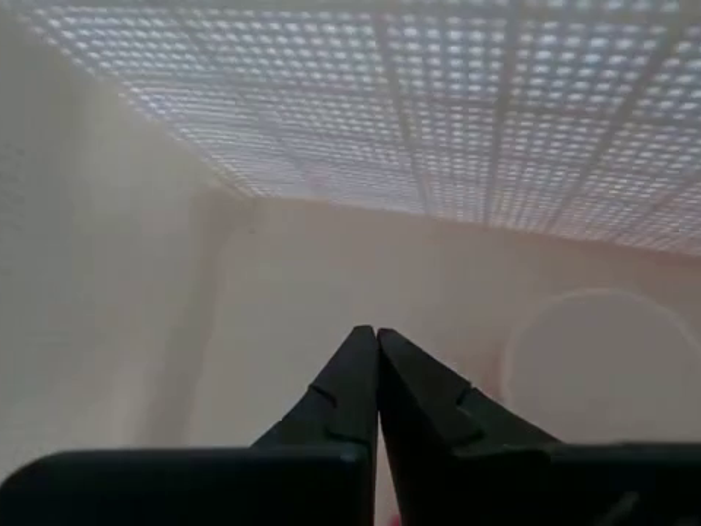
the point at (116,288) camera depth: 15.7 centimetres
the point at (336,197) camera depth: 18.2 centimetres
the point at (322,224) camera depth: 18.6 centimetres
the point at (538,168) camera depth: 13.3 centimetres
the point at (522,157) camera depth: 13.0 centimetres
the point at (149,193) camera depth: 16.2 centimetres
